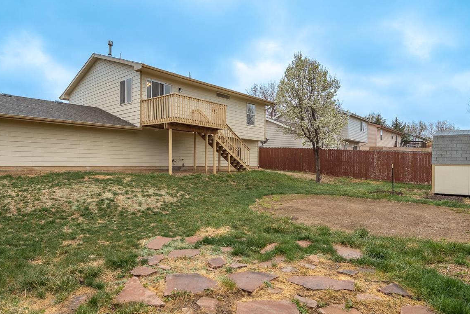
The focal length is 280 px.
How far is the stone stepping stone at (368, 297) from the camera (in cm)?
260.2
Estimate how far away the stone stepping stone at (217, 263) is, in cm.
351.8
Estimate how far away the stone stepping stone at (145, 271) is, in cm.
326.8
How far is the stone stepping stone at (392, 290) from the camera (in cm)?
273.0
